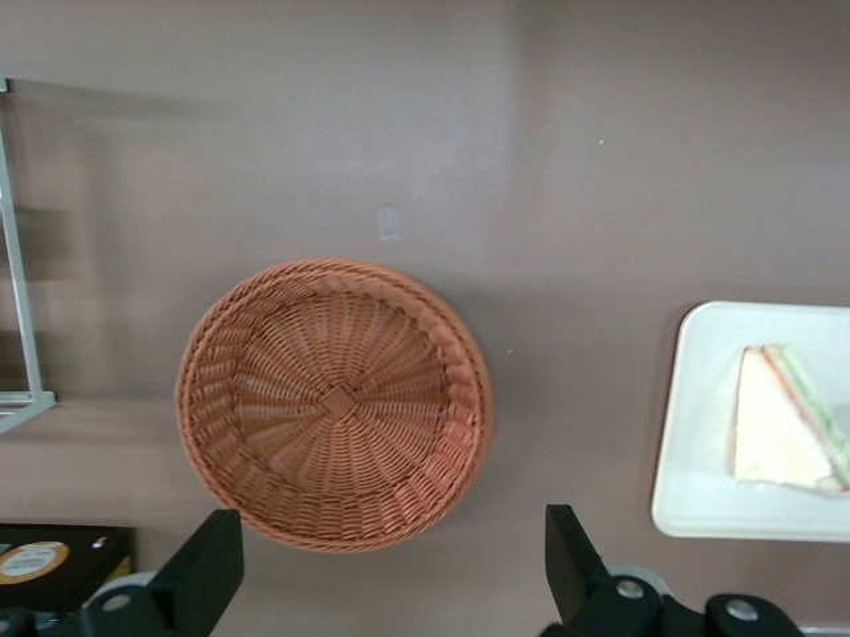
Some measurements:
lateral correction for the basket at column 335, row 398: Left
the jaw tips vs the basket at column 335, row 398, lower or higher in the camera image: Lower
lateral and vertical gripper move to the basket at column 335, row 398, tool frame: Left: 8 centimetres and down: 8 centimetres
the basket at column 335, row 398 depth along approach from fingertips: 35 centimetres
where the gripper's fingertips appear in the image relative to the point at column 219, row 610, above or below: Above
